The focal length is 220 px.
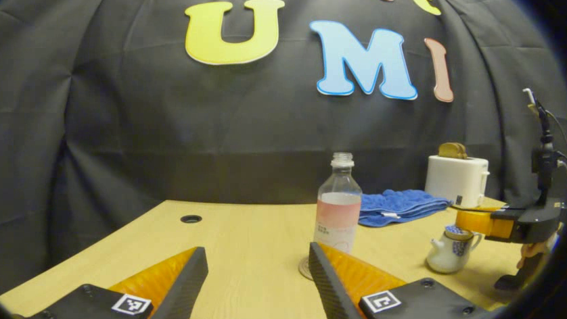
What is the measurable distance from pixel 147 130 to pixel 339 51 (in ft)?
2.25

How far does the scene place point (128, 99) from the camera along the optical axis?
573 mm

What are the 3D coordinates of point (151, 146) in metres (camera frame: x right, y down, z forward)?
(-0.418, -0.046, 0.595)

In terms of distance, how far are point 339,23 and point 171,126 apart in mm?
695

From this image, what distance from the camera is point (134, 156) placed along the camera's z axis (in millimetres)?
592

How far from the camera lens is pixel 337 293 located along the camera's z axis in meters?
0.08

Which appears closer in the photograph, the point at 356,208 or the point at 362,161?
the point at 356,208

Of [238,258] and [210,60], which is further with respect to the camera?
[210,60]

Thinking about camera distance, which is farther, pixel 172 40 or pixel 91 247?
pixel 172 40

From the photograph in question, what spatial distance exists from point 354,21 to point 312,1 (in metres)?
0.17

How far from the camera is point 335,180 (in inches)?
11.88

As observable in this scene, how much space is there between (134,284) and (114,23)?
1085 millimetres

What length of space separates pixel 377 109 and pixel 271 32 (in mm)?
436

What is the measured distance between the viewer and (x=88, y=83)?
54.2 centimetres

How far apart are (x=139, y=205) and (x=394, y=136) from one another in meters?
0.90

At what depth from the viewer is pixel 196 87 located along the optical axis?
59.0 centimetres

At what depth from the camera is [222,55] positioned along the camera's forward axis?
22.89 inches

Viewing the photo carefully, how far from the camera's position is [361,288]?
84 mm

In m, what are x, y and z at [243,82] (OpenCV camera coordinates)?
(-0.115, -0.262, 0.599)

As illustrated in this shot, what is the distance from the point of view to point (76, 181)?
1.831 feet

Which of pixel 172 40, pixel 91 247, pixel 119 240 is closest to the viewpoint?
pixel 91 247

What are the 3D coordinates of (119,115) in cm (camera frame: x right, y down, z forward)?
(-55.8, -17.3, 57.4)

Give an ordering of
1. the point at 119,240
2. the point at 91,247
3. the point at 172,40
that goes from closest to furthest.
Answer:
the point at 91,247 → the point at 119,240 → the point at 172,40
